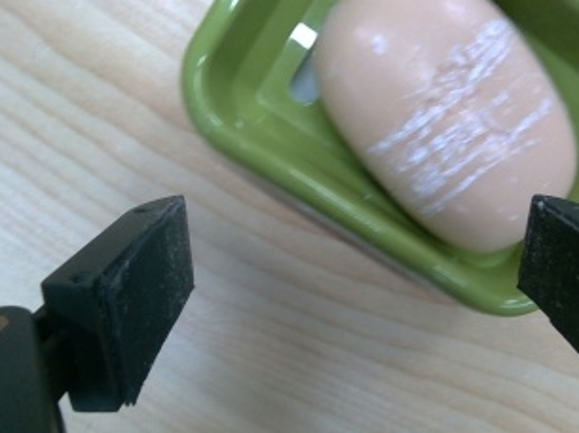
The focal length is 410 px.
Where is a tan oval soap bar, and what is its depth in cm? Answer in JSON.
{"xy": [445, 105], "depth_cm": 11.2}
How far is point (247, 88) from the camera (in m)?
0.130
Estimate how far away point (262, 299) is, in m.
0.156
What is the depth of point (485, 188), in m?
0.117
